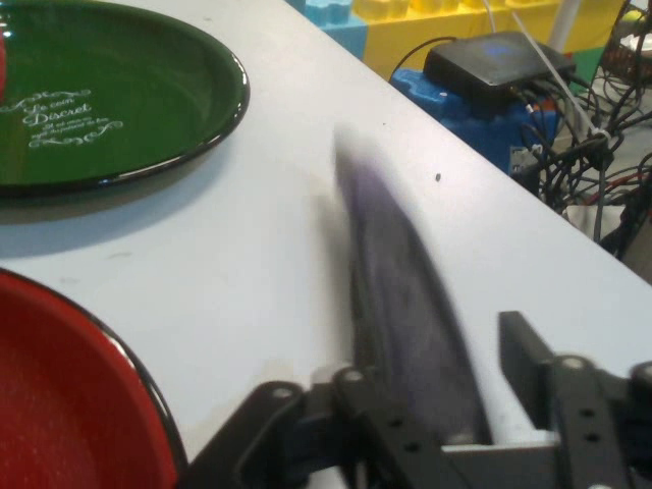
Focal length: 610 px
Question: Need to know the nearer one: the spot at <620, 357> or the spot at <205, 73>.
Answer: The spot at <620, 357>

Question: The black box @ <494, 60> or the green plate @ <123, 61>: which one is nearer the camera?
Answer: The green plate

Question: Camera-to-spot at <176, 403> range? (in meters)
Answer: 0.229 meters

